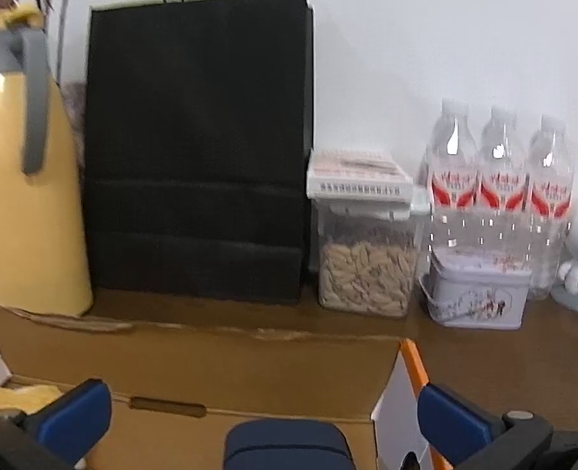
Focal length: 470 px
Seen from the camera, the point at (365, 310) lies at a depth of 0.487 metres.
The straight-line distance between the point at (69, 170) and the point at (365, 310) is 0.331 metres.
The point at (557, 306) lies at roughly 0.520 metres from the camera.
